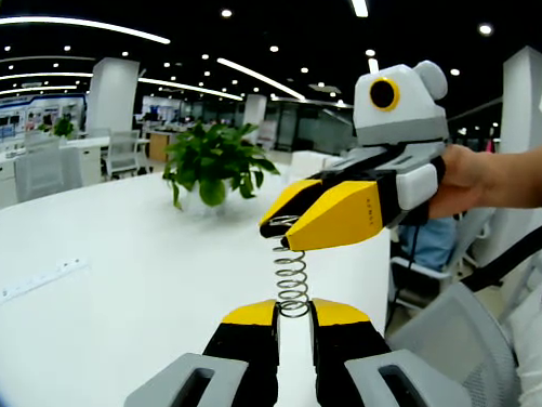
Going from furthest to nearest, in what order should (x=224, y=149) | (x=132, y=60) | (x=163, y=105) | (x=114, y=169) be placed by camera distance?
(x=163, y=105) > (x=132, y=60) > (x=114, y=169) > (x=224, y=149)

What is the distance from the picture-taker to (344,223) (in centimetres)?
9.9

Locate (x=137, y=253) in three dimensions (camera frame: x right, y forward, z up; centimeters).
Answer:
(-31.7, 47.0, -12.1)

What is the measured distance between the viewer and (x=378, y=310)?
38.6 centimetres

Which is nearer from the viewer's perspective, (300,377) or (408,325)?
(300,377)

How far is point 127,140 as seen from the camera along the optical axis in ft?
8.042

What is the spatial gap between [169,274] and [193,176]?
0.307m

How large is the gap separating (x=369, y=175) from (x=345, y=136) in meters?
5.426

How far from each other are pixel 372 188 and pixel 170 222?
0.654 m

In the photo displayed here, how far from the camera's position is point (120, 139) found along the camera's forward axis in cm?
236.6

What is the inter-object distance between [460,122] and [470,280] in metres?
5.700

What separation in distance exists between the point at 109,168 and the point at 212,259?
2624mm

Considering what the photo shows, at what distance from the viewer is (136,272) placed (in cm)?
40.9

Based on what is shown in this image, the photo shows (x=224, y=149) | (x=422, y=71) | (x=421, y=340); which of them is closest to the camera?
(x=422, y=71)

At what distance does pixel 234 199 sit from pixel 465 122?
5582 mm

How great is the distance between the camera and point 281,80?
5189mm

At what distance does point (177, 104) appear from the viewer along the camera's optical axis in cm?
557.0

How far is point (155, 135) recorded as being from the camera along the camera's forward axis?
4083 millimetres

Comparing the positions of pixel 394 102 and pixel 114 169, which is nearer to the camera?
pixel 394 102

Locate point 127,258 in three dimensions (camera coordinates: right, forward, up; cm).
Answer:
(-33.2, 44.2, -12.7)

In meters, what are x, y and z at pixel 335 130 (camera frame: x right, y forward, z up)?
(1.521, 5.079, 1.728)

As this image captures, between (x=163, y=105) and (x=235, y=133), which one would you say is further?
(x=163, y=105)

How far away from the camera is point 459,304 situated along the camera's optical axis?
21.1cm
